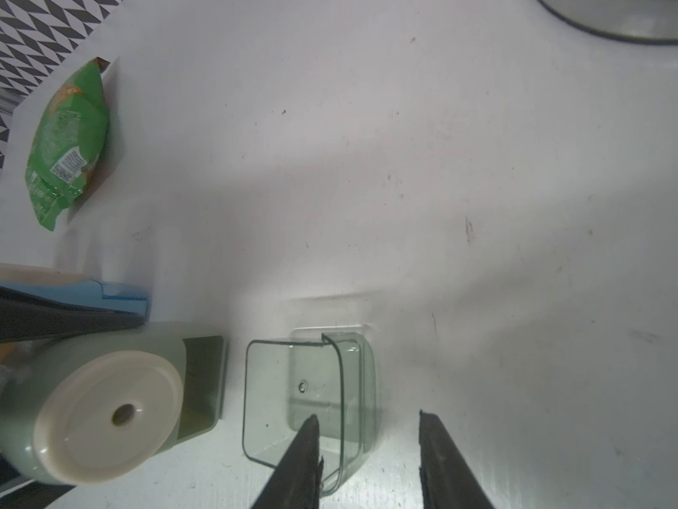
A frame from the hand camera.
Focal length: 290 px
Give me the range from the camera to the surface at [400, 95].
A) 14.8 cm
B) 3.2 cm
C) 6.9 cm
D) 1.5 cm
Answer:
A)
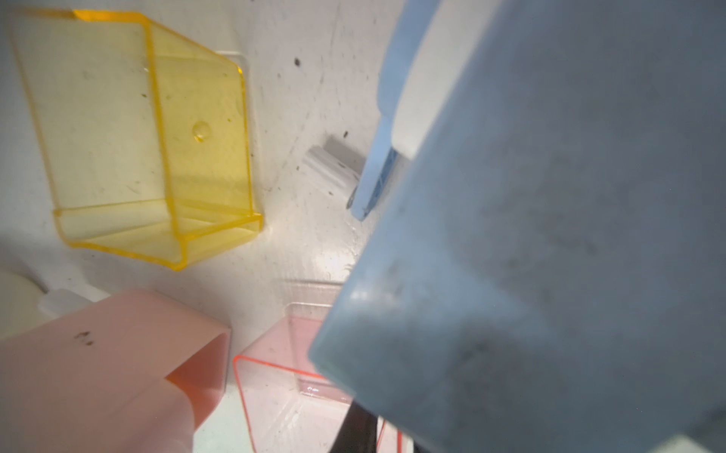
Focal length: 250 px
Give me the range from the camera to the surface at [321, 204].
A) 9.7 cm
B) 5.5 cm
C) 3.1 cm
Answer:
A)
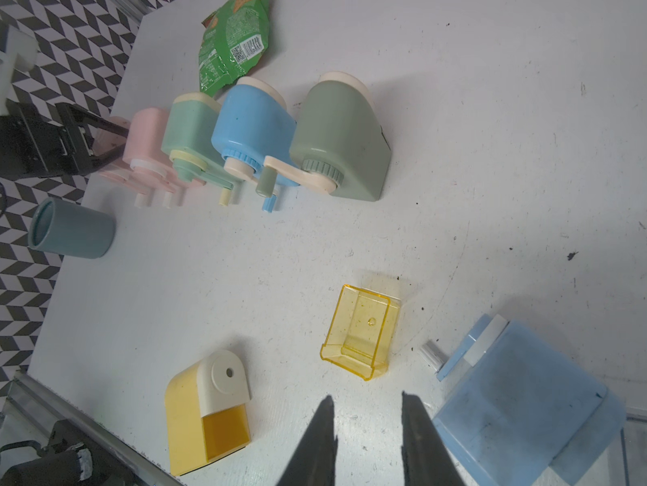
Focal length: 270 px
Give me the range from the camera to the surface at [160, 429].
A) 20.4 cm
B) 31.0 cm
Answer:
B)
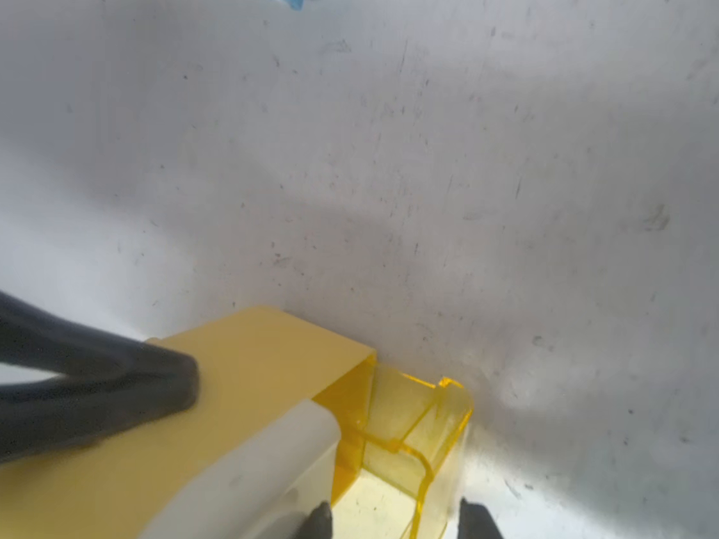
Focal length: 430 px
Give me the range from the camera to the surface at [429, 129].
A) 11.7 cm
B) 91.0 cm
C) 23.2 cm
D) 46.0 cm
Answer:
A)
